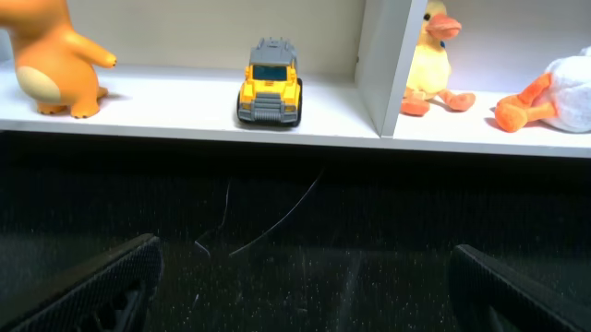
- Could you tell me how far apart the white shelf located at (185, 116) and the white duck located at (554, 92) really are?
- Roughly 38.1 centimeters in a straight line.
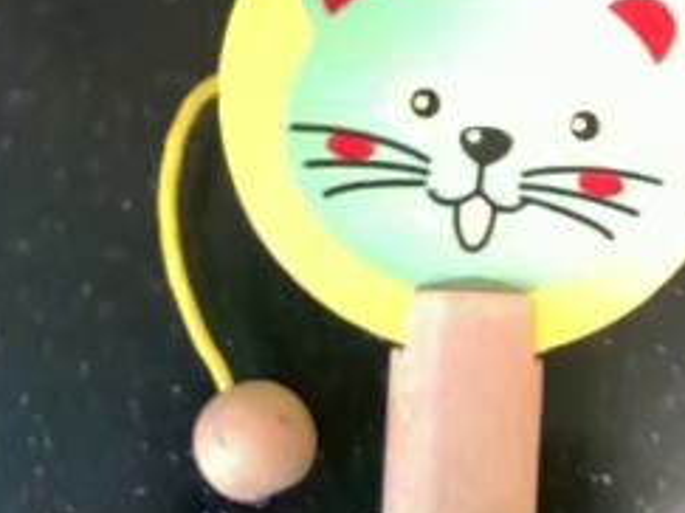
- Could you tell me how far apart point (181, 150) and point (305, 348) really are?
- Roughly 2.4 centimeters in a straight line.
